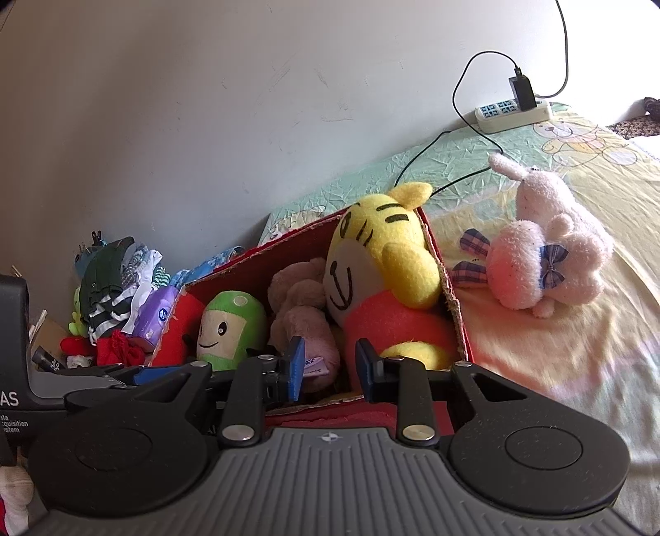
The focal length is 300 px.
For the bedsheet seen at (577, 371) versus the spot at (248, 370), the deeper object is the bedsheet seen at (577, 371).
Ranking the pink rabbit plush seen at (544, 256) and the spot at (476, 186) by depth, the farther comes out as the spot at (476, 186).
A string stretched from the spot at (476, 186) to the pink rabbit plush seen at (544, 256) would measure 240 millimeters.
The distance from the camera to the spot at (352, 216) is 221 millimeters.
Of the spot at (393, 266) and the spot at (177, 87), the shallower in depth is the spot at (393, 266).
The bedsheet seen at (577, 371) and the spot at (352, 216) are 231 millimeters apart.
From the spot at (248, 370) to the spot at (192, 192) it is 759 millimeters.
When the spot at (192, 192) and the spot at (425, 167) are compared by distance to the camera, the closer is the spot at (425, 167).
